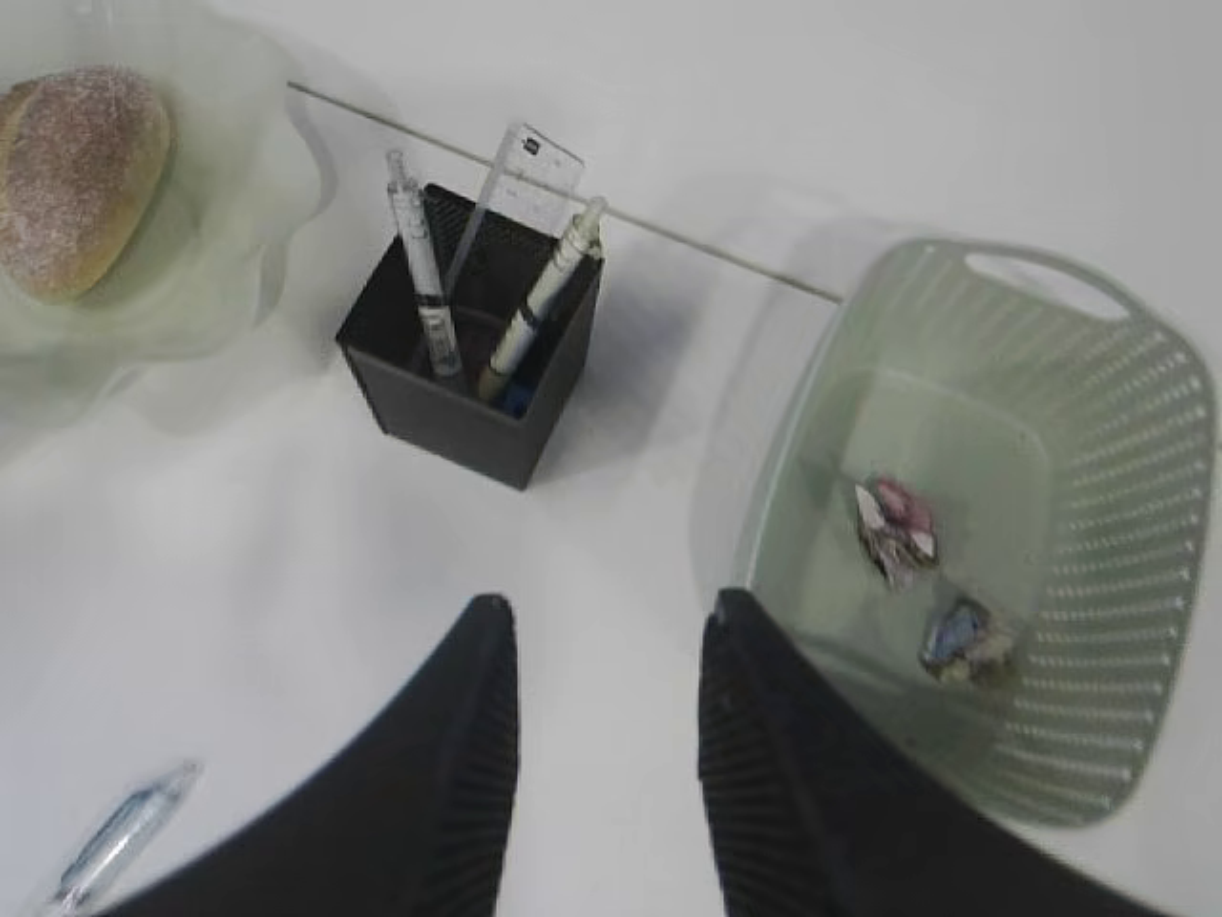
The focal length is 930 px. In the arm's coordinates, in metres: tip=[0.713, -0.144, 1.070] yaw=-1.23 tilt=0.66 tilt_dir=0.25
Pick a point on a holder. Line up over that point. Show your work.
Holder: at (499, 440)
Where the gripper would land: (551, 637)
Offset right in the picture ≈ -0.022 m
Offset up in the picture ≈ 0.073 m
Picture right, in the arm's axes = (cos(yaw), sin(yaw)) = (cos(-1.23), sin(-1.23)) = (0.334, -0.942)
Picture up, in the arm's axes = (-sin(yaw), cos(yaw)) = (0.942, 0.334)
Move = offset right × picture right + offset up × picture up = -0.022 × (0.334, -0.942) + 0.073 × (0.942, 0.334) = (0.061, 0.045) m
New position = tip + move = (0.713, -0.144) + (0.061, 0.045) = (0.774, -0.099) m
Length of the move = √(0.061² + 0.045²) = 0.076 m
Lined up already (within 0.02 m)? 0.076 ≥ 0.02, so no
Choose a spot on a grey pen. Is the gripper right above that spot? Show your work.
Grey pen: at (146, 810)
Where the gripper would land: (551, 637)
Offset right in the picture ≈ -0.160 m
Offset up in the picture ≈ -0.063 m
Picture right, in the arm's axes = (cos(yaw), sin(yaw)) = (cos(-1.23), sin(-1.23)) = (0.334, -0.942)
Picture up, in the arm's axes = (-sin(yaw), cos(yaw)) = (0.942, 0.334)
Move = offset right × picture right + offset up × picture up = -0.160 × (0.334, -0.942) + (-0.063) × (0.942, 0.334) = (-0.113, 0.130) m
New position = tip + move = (0.713, -0.144) + (-0.113, 0.130) = (0.600, -0.014) m
Length of the move = √((-0.113)² + 0.130²) = 0.172 m
Lined up (within 0.02 m)? 0.172 ≥ 0.02, so no
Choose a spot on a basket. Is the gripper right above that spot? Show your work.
Basket: at (1051, 425)
Where the gripper would land: (551, 637)
Offset right in the picture ≈ 0.234 m
Offset up in the picture ≈ 0.094 m
Picture right, in the arm's axes = (cos(yaw), sin(yaw)) = (cos(-1.23), sin(-1.23)) = (0.334, -0.942)
Picture up, in the arm's axes = (-sin(yaw), cos(yaw)) = (0.942, 0.334)
Move = offset right × picture right + offset up × picture up = 0.234 × (0.334, -0.942) + 0.094 × (0.942, 0.334) = (0.167, -0.189) m
New position = tip + move = (0.713, -0.144) + (0.167, -0.189) = (0.880, -0.333) m
Length of the move = √(0.167² + (-0.189)²) = 0.252 m
Lined up (within 0.02 m)? 0.252 ≥ 0.02, so no
